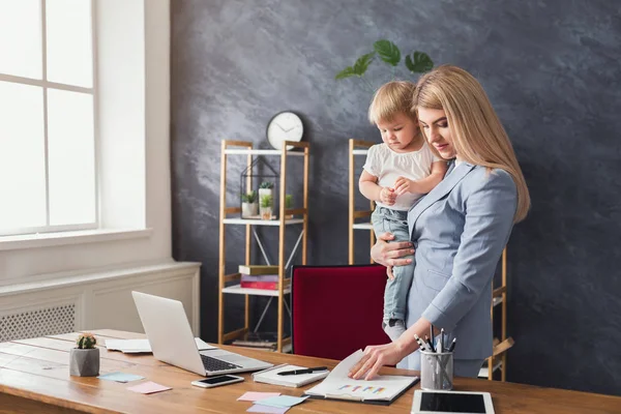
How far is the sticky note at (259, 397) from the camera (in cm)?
210.7
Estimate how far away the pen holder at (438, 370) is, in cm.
208.2
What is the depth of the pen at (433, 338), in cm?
215.6
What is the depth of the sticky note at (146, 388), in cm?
220.5
